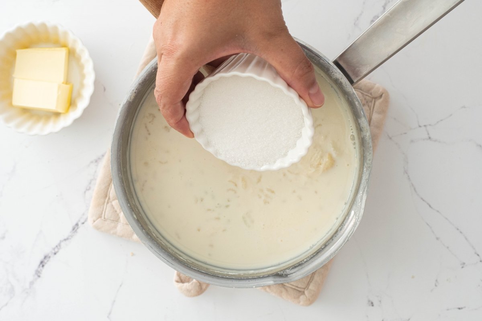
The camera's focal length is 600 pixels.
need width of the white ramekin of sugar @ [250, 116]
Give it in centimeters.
Approx. 8.6 cm
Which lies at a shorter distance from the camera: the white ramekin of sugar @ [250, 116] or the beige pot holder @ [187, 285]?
The white ramekin of sugar
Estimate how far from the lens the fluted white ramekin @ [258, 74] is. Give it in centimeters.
Approx. 37.9 cm
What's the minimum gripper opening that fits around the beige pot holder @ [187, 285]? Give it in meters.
Approx. 0.227 m
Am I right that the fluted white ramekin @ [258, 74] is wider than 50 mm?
Yes
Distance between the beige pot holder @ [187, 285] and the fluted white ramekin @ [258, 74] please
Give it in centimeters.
Approx. 20.6 cm
